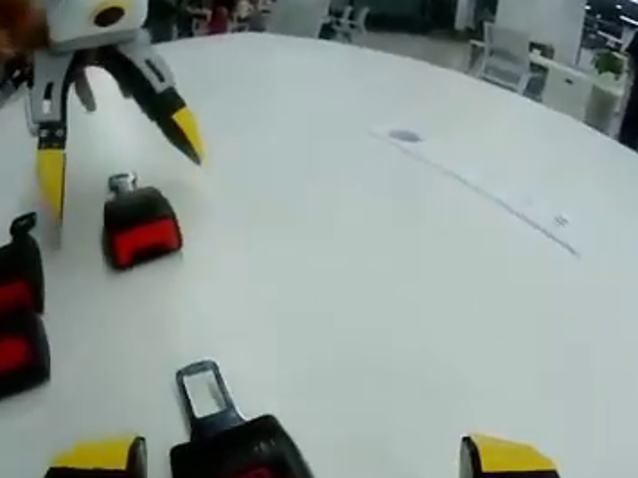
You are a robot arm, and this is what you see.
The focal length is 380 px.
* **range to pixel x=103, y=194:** 32.4 centimetres
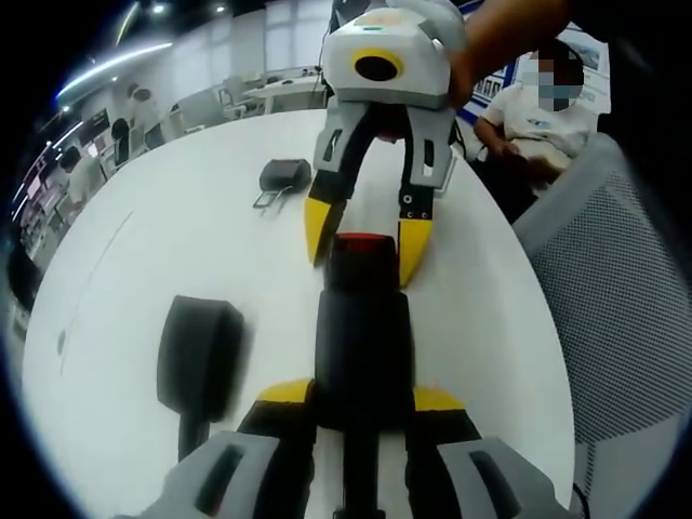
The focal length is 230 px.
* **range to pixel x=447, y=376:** 12.8 centimetres
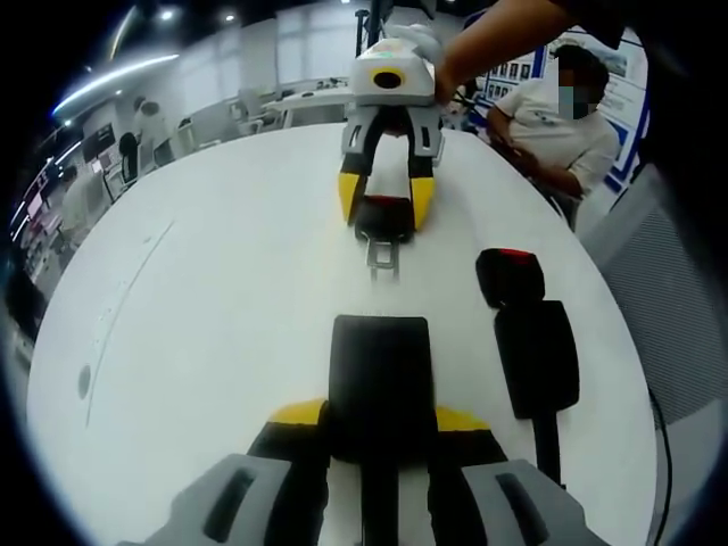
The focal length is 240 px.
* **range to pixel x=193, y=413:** 11.0 centimetres
